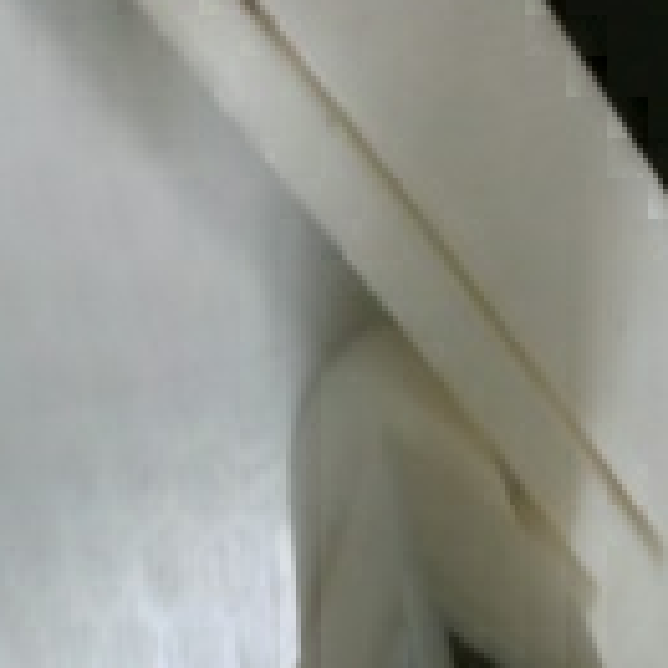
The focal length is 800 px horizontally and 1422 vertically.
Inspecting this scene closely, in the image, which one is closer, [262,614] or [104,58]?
[104,58]

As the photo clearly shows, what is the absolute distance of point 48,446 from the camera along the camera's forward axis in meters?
0.128

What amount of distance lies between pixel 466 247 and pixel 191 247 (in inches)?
1.74

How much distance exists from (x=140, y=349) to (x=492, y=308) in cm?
5.5

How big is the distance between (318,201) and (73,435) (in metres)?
0.052

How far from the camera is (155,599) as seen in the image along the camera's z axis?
13.6 centimetres

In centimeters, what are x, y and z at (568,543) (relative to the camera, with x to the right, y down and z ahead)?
(3.3, 1.7, 11.3)

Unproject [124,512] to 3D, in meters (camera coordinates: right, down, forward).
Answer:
(-0.033, 0.016, 0.132)

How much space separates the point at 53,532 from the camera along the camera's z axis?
0.132m

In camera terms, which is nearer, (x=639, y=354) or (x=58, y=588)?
(x=639, y=354)

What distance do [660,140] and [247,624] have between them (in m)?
0.083

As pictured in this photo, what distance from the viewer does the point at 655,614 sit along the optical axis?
0.117 m

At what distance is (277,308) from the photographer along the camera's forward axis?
0.126 m

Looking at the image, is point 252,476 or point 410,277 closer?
point 410,277

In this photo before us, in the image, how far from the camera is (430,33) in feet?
0.307

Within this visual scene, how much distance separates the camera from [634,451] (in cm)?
11.0

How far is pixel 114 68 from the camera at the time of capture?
117 millimetres

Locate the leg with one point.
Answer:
(435, 588)
